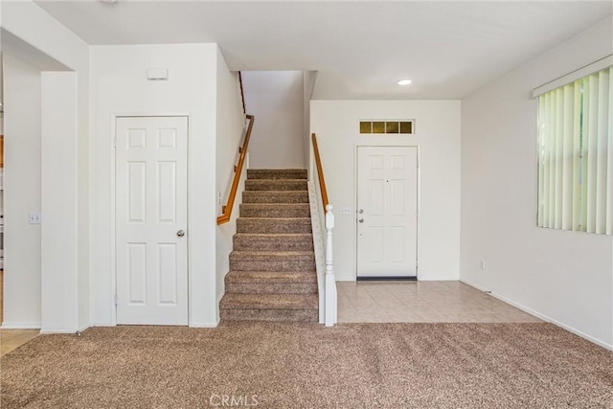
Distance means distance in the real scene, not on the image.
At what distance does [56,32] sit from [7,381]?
269cm

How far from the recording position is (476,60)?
3328 mm

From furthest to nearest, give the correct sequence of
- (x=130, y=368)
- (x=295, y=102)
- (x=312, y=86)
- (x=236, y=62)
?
1. (x=295, y=102)
2. (x=312, y=86)
3. (x=236, y=62)
4. (x=130, y=368)

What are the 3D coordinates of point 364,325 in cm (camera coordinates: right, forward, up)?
(57, 303, -118)

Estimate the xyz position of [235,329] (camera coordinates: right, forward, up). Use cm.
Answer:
(-67, 292, -119)

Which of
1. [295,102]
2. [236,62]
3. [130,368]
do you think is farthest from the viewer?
[295,102]

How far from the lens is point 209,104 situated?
2986 millimetres

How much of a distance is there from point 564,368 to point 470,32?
2.78 metres

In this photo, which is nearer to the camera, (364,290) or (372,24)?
(372,24)

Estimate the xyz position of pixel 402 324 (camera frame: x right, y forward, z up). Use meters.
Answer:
(0.95, 3.05, -1.18)

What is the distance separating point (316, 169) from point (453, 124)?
230cm

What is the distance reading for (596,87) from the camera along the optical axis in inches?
104

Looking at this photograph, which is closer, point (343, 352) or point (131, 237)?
point (343, 352)

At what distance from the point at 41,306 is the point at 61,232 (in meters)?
0.73

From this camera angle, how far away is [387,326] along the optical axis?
301 cm

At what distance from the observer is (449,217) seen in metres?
4.83

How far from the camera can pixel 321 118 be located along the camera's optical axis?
477 centimetres

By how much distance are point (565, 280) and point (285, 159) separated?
4.66m

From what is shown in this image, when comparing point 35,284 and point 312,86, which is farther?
point 312,86

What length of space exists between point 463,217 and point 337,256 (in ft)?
6.58

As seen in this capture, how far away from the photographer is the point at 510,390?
2.03 metres

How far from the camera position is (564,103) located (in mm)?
2930

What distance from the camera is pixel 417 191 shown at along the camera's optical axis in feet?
15.9
